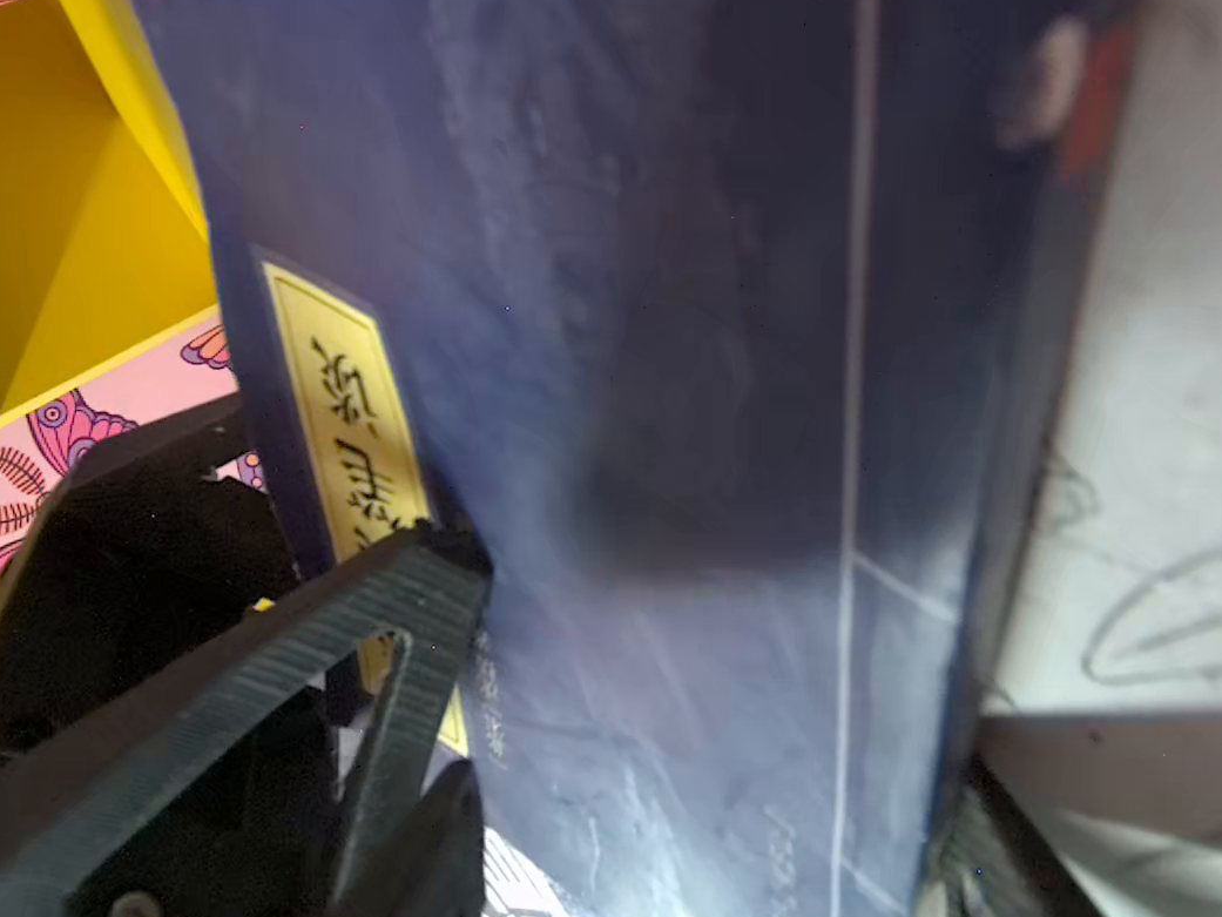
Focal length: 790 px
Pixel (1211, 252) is 0 centimeters above the work surface.
